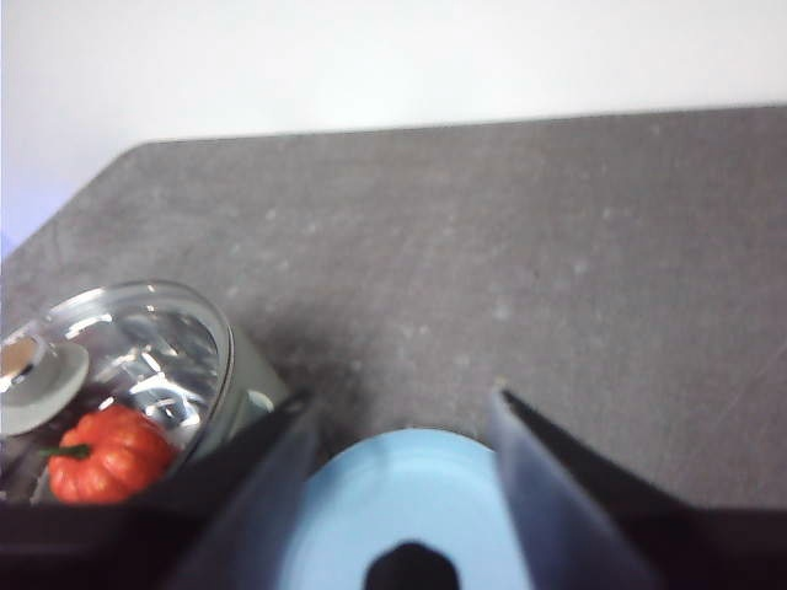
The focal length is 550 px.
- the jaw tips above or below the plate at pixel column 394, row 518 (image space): above
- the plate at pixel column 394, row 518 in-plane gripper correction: left: 1 cm, then down: 23 cm
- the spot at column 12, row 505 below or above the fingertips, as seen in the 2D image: below
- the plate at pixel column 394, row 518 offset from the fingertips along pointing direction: 21 cm
